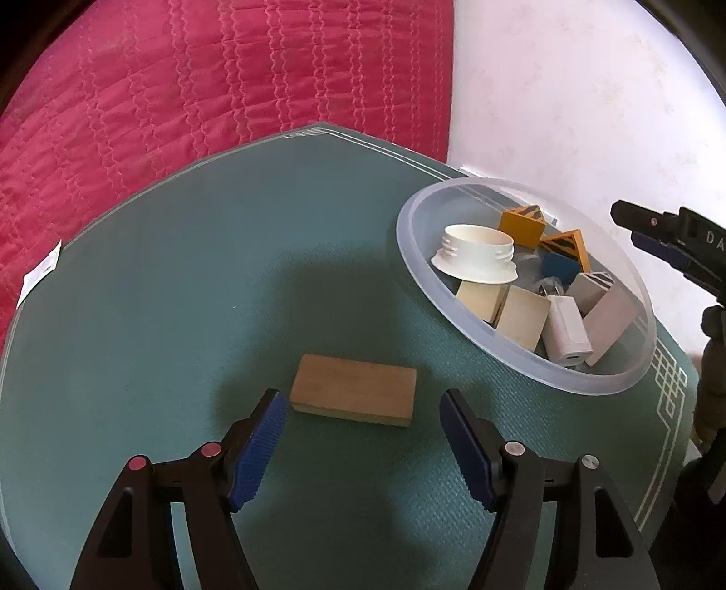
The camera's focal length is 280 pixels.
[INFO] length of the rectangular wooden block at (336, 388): 5.6 cm
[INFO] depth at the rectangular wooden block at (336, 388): 12.6 cm
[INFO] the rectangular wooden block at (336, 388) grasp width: 2.8 cm
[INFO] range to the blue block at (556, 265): 18.4 cm
